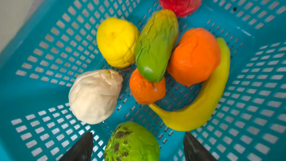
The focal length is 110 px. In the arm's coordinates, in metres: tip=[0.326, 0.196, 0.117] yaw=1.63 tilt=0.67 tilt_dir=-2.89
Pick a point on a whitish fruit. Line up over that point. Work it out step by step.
Whitish fruit: at (95, 96)
Where the gripper would land: (145, 116)
Gap right in the image ≈ -0.060 m
Gap up in the image ≈ 0.032 m
Image right, in the arm's axes = (cos(yaw), sin(yaw)) = (cos(1.63), sin(1.63)) = (-0.059, 0.998)
Image up, in the arm's axes = (-sin(yaw), cos(yaw)) = (-0.998, -0.059)
Move = gap right * image right + gap up * image up = -0.060 * (-0.059, 0.998) + 0.032 * (-0.998, -0.059) = (-0.028, -0.062) m
New position = tip + move = (0.326, 0.196) + (-0.028, -0.062) = (0.298, 0.134) m
Length of the move = sqrt((-0.028)^2 + (-0.062)^2) = 0.068 m
Lined up before the move (within 0.02 m)? 0.068 >= 0.02, so no
